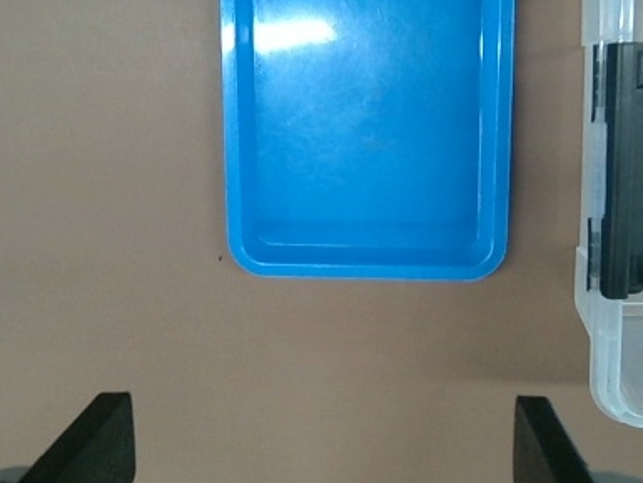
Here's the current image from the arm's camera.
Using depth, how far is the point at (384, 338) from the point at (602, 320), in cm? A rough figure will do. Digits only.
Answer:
25
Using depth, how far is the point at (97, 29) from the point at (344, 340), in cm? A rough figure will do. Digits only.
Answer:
39
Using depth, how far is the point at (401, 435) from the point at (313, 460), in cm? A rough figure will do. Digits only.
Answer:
10
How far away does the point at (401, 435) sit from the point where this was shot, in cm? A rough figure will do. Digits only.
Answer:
69
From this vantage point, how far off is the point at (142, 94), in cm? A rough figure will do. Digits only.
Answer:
64
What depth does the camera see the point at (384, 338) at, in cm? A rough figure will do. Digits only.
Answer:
67
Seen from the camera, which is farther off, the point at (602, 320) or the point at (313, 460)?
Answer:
point at (313, 460)
